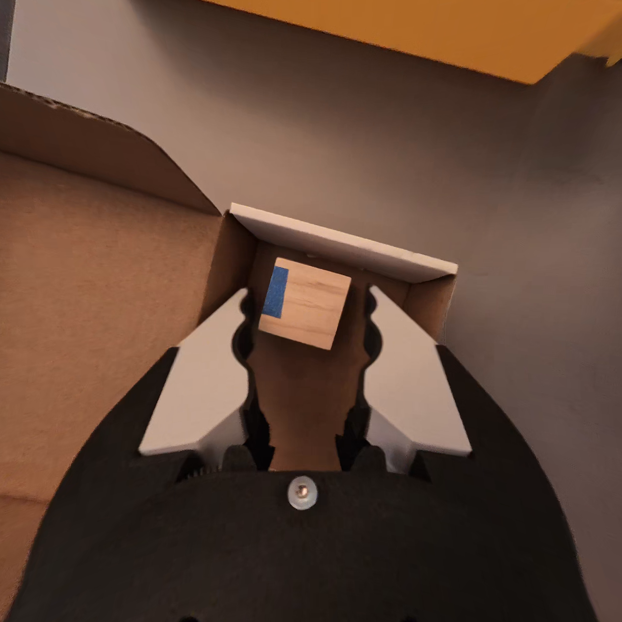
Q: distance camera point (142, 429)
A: 0.066m.
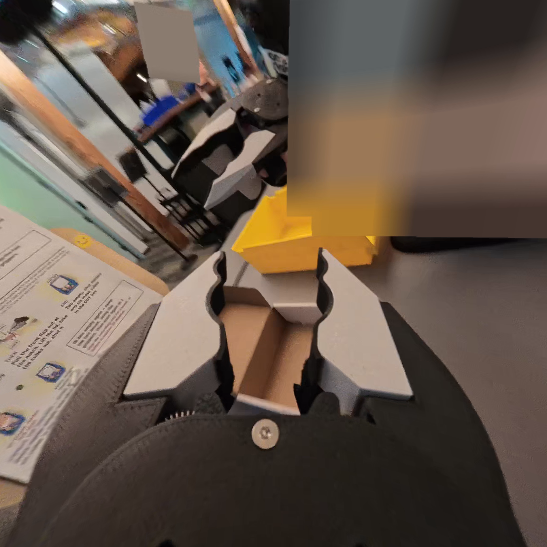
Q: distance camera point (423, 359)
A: 0.070m.
